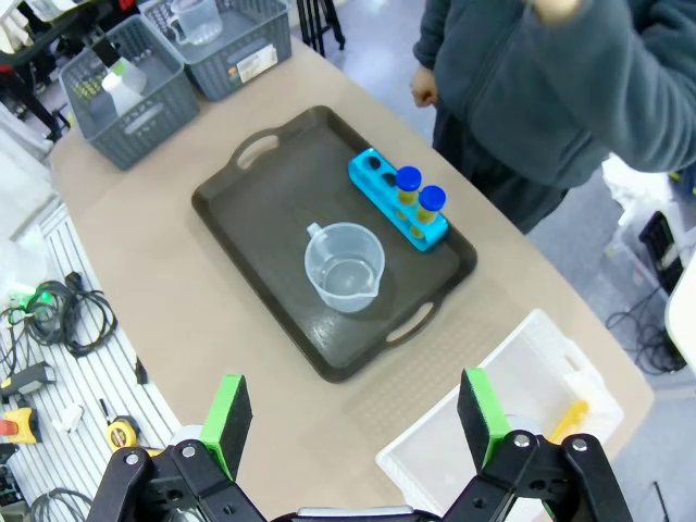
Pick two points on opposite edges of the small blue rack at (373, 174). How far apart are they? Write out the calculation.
Real size: about 17.4 cm
Edges: (355, 157), (438, 240)
Size in the image = sqrt((438 - 355)^2 + (240 - 157)^2) = 117 px
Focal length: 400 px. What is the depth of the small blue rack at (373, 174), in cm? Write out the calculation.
Distance = focal length * real size / size in the image = 400 * 17.4 / 117 = 59.5 cm
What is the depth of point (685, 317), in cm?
53.1
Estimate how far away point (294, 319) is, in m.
0.56
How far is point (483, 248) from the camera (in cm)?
58.9
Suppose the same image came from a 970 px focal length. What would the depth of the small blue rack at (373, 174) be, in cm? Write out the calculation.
Distance = focal length * real size / size in the image = 970 * 17.4 / 117 = 144.3 cm
